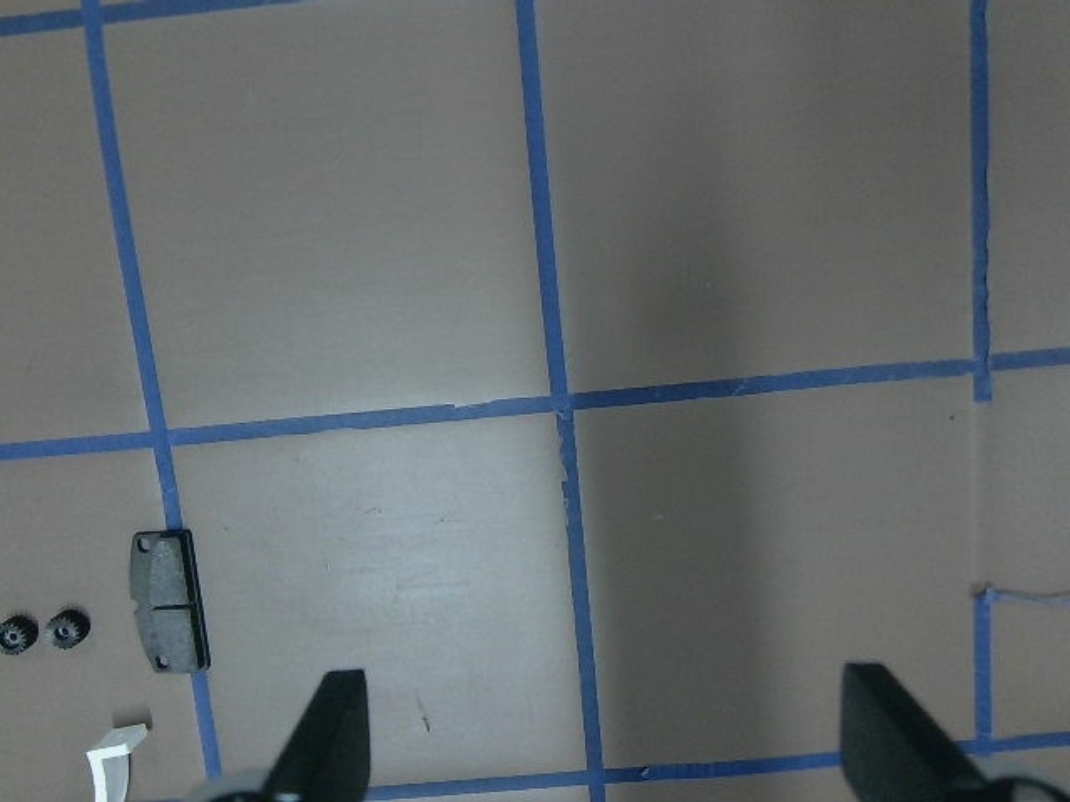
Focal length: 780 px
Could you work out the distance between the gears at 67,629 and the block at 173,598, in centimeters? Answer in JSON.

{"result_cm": 7.6}

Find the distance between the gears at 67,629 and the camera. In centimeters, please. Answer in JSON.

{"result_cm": 47.6}

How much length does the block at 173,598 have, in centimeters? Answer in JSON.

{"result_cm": 8.8}

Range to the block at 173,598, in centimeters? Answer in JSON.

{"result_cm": 46.3}

